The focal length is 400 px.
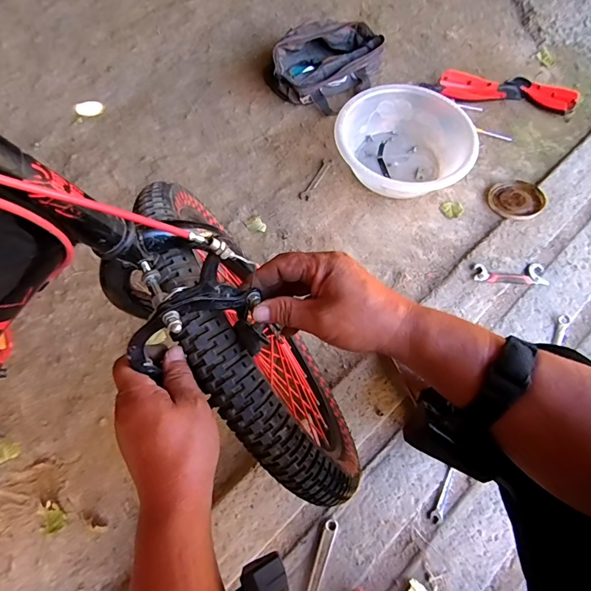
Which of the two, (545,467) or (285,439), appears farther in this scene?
(285,439)

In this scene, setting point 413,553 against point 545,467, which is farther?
point 413,553

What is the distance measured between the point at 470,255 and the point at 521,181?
27.0 cm

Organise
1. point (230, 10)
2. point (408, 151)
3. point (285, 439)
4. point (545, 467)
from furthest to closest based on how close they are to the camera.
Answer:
point (230, 10), point (408, 151), point (285, 439), point (545, 467)

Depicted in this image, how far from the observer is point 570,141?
3.599 feet

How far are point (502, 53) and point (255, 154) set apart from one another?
34.25 inches

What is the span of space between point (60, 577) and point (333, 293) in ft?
2.441

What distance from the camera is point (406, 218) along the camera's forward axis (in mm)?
1010

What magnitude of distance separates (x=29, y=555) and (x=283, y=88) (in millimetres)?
1167

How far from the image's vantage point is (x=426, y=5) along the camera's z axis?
1387 mm

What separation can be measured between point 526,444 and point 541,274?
2.461 feet

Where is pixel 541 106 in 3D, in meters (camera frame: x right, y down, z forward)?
(0.706, -0.541, 1.143)

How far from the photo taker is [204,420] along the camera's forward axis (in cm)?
31.0

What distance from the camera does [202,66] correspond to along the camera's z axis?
1.167m

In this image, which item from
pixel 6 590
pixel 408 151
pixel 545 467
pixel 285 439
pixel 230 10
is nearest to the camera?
pixel 545 467

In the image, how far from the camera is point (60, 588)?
2.210 ft

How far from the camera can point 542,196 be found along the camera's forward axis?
978mm

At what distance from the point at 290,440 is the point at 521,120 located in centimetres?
119.8

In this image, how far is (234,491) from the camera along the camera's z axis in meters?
0.721

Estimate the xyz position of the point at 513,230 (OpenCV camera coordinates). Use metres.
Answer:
(0.517, -0.154, 0.947)

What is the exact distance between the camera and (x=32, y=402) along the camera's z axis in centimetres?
78.0

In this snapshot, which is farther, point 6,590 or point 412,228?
point 412,228

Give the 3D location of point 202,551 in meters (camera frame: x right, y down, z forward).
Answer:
(-0.062, 0.170, 0.265)
